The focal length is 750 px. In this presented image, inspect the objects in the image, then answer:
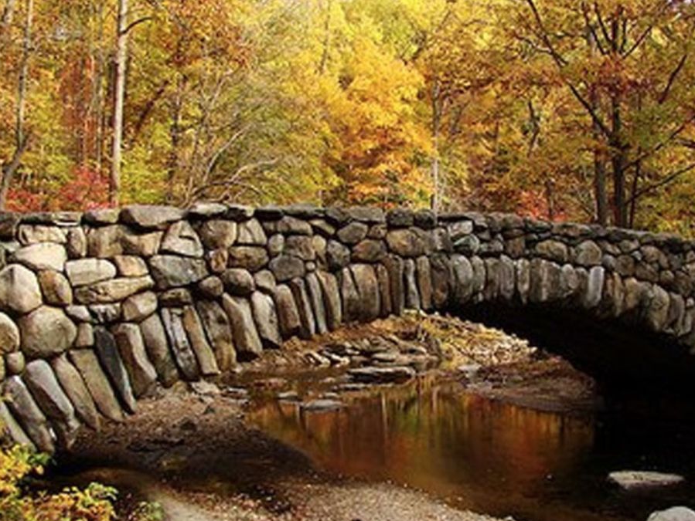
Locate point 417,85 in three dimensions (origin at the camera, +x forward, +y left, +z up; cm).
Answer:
(2027, -187, 468)

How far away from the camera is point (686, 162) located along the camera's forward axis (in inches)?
583

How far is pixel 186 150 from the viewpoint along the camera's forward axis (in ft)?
56.6

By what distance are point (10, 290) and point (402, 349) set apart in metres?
13.9

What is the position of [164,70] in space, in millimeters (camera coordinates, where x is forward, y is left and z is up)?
(17447, 4112, 4275)

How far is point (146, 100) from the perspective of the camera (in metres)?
18.7

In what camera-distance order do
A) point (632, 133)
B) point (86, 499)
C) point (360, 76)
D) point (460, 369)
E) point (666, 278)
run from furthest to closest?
point (360, 76) → point (460, 369) → point (632, 133) → point (666, 278) → point (86, 499)

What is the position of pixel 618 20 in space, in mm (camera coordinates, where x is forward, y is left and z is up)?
(11257, -4077, 3608)

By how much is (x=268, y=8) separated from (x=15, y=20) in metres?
6.82

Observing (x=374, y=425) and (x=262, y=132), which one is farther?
(x=262, y=132)

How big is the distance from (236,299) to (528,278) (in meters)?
3.36

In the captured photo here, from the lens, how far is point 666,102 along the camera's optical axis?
1072cm

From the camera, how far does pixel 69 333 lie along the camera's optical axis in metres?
5.11

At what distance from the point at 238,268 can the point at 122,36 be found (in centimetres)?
897

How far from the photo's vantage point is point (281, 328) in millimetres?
6325

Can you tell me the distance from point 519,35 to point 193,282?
317 inches

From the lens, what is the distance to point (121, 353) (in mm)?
5394

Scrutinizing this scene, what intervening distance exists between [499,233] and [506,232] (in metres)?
0.11

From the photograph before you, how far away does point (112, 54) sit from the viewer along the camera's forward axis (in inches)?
713

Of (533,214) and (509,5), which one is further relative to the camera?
(533,214)

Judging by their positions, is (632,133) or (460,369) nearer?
(632,133)

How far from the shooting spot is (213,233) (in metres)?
5.85

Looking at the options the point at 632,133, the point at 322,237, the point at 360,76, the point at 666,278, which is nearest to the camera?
the point at 322,237
